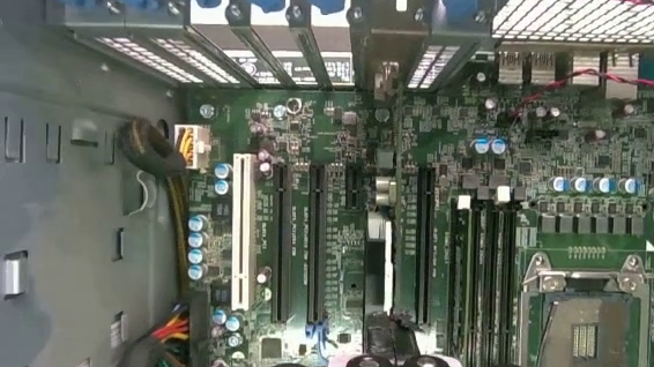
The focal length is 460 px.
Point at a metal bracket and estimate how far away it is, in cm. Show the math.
Location: (543, 278)
Edges: (526, 271), (644, 273)
Apparent span = √((644 - 526)² + (273 - 271)²) = 118 px
Actual span ≈ 7.0 cm
Depth = focal length × actual span / apparent span = 460 × 7.0 / 118 = 27.3 cm
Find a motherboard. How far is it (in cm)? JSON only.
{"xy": [527, 233], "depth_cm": 26.2}
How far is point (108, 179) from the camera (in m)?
0.19
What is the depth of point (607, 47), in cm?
22.6
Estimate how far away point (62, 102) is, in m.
0.16
